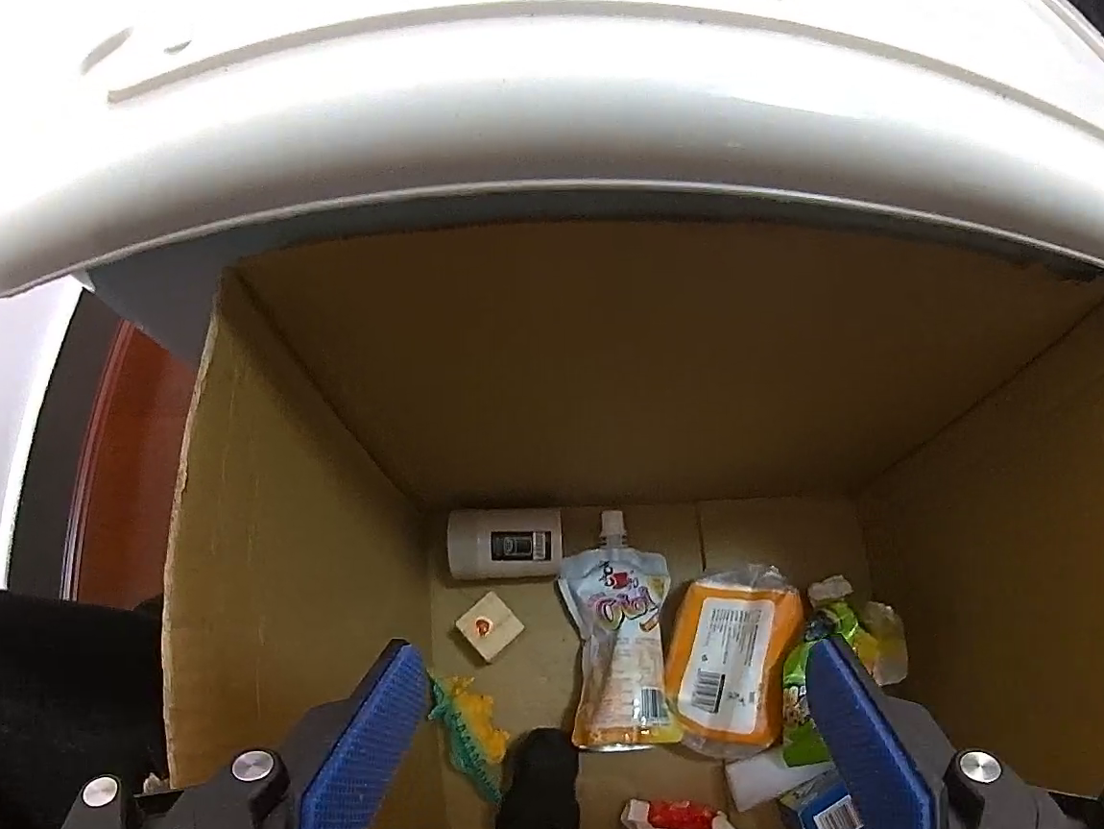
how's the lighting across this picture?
bright at the top, dim inside the box

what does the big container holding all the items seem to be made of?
it looks like it's made of brown cardboard.

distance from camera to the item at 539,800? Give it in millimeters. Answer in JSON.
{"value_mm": 342}

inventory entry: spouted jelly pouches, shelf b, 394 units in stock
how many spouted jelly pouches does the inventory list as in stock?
the inventory lists 394 units in stock.

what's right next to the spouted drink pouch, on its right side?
an orange package with a white label is just to the right of the pouch.

